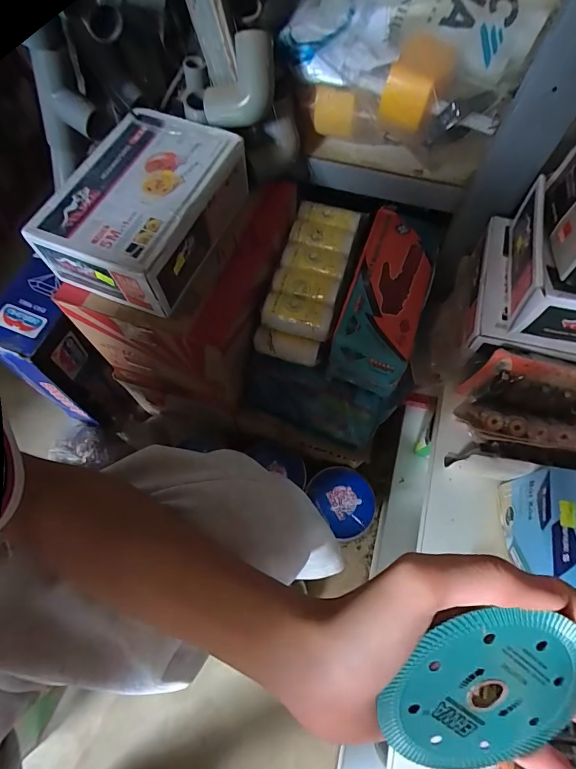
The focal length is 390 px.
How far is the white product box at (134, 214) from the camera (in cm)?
45.2
